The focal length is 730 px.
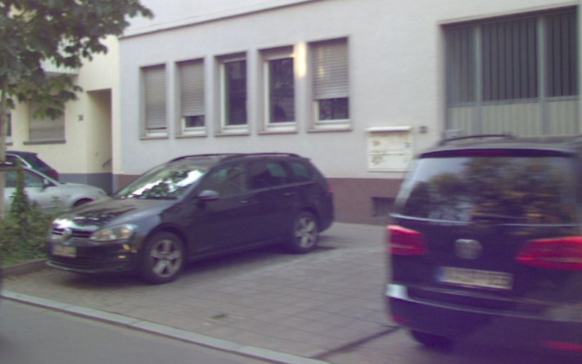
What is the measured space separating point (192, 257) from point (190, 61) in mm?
8383

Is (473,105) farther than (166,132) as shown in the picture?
No

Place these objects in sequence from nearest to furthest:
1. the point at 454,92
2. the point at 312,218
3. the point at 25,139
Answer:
1. the point at 312,218
2. the point at 454,92
3. the point at 25,139

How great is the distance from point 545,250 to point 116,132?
1531 cm

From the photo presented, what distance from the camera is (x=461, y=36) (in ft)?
42.6

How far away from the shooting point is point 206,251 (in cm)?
926

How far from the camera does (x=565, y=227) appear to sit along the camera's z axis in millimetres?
4412

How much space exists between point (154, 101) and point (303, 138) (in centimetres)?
496

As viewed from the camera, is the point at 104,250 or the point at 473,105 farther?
the point at 473,105

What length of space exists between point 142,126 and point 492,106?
9.23 m

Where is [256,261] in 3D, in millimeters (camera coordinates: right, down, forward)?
(-481, 1057, 10197)

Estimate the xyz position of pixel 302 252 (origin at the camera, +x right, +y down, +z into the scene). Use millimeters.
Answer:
(166, 992, 10695)

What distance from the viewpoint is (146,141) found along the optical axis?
699 inches

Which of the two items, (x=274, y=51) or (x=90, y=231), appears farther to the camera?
(x=274, y=51)

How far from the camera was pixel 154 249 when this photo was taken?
8.63 meters

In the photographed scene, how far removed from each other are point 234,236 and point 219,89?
23.2 feet

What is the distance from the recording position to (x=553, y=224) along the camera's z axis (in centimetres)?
451

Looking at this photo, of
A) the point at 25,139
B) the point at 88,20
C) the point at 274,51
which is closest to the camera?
the point at 88,20

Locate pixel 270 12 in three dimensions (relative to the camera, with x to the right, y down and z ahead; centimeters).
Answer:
(-42, -335, 1478)

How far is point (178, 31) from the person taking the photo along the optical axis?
658 inches

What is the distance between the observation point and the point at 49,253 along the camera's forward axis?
8.76m

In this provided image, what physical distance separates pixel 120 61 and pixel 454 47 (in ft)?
30.1

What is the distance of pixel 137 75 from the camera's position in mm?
17820
